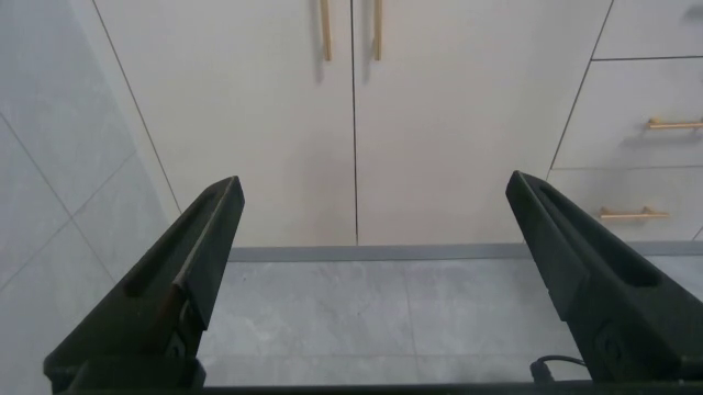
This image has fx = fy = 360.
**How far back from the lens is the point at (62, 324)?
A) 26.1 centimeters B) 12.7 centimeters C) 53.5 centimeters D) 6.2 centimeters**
C

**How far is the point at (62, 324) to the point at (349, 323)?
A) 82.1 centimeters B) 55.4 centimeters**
B

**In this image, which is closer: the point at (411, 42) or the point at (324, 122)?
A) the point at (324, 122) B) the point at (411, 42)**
B

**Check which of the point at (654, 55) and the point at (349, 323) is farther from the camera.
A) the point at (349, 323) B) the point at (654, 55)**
A

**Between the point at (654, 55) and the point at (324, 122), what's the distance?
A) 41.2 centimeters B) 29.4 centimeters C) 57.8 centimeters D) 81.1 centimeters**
C

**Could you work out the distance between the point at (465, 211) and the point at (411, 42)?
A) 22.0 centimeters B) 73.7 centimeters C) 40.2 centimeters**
C

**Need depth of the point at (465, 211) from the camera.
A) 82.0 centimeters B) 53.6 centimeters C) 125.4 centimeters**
A

